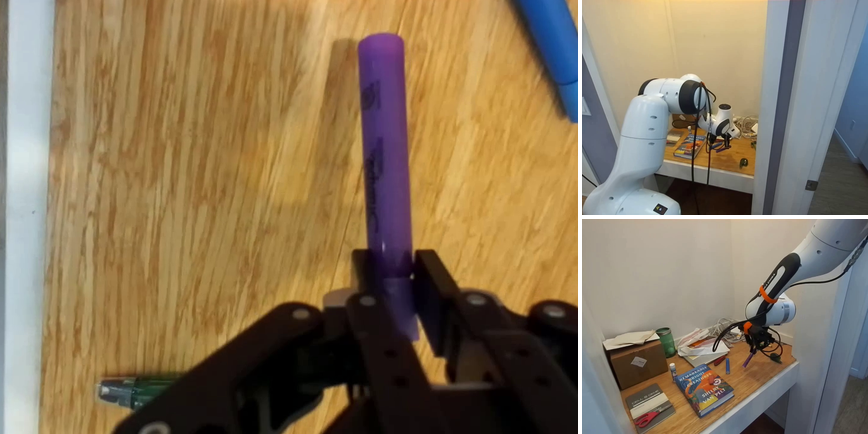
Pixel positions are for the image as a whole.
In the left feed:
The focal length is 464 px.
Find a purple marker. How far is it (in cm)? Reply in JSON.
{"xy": [386, 153], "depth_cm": 16.6}
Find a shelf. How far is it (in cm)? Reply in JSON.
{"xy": [187, 222], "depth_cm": 22.4}
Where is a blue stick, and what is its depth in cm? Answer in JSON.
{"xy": [561, 56], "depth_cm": 22.4}
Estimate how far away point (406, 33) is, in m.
0.217
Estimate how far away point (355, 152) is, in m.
0.231
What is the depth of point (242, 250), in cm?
23.5
